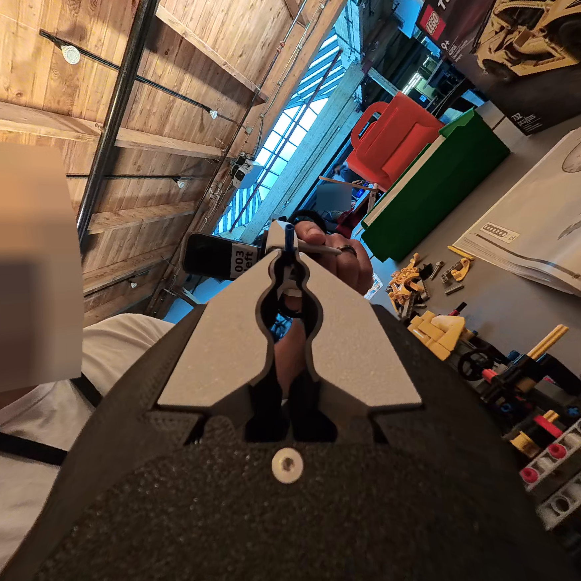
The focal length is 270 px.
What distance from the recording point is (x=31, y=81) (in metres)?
2.13

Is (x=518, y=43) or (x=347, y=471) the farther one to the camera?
(x=518, y=43)

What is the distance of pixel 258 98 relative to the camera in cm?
480.5

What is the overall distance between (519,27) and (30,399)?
0.73 metres

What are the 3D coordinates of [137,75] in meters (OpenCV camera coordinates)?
(-1.638, -2.313, 2.805)

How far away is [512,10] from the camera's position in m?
0.30

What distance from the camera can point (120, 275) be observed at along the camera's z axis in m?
4.68

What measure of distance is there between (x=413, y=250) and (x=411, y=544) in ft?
1.84

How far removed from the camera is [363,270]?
0.855 ft

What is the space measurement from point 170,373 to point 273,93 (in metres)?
5.91

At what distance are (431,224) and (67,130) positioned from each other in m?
3.15

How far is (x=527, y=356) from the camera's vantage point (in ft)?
0.47

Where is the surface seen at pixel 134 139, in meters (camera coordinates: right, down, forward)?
(-1.783, -1.740, 3.023)

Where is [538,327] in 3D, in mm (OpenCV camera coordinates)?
(183, 27, 196)

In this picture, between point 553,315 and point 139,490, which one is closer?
point 139,490

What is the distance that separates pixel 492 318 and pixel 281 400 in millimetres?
273

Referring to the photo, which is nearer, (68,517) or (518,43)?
(68,517)

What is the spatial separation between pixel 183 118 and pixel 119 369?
4510mm

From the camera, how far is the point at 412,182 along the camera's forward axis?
0.49 metres

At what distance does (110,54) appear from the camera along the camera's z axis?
8.088ft

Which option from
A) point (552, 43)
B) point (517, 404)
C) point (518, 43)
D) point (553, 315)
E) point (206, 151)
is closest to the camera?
point (517, 404)

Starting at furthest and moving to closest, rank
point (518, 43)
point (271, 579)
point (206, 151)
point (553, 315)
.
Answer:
point (206, 151), point (518, 43), point (553, 315), point (271, 579)

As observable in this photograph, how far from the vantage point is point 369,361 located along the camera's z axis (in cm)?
7.5
